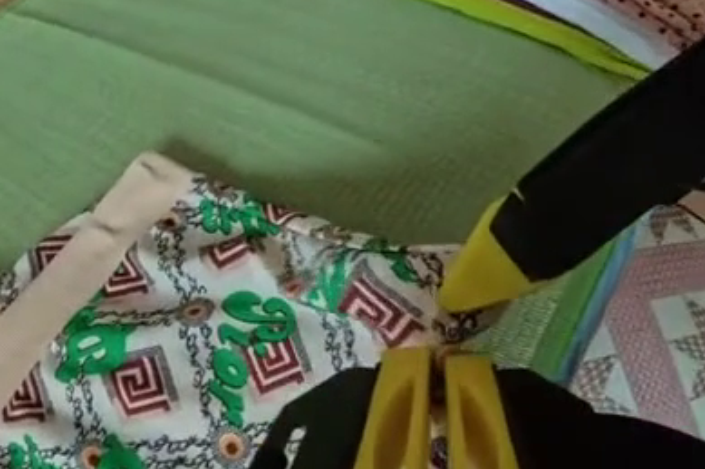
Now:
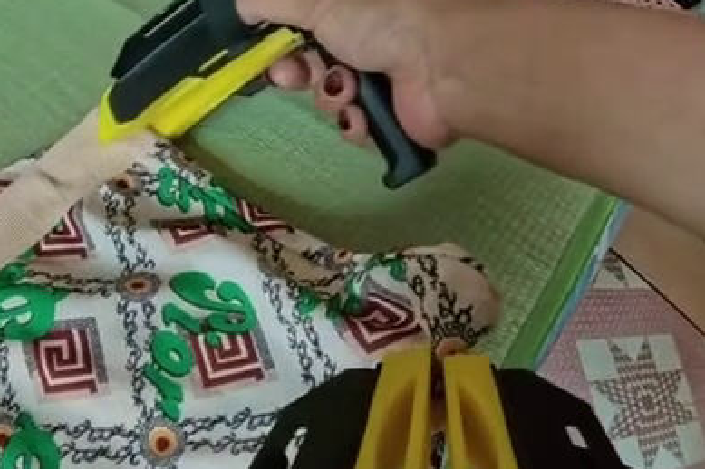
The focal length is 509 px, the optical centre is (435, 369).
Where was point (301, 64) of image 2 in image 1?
moved
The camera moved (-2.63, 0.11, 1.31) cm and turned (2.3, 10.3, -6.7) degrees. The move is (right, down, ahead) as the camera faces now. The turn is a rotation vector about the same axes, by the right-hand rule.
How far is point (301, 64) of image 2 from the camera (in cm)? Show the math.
Same point in image 1: it moved, so can't triangulate
Estimated depth ≈ 21.1 cm
